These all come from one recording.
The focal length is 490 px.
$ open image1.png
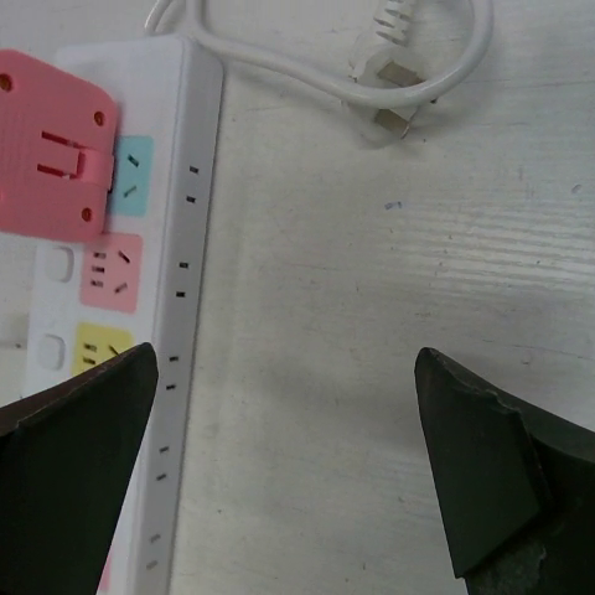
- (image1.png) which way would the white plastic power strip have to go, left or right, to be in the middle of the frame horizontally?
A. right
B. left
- A
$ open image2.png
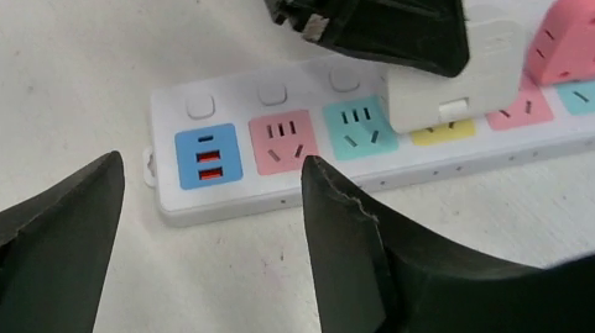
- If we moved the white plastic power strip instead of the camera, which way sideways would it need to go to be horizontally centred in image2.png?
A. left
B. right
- A
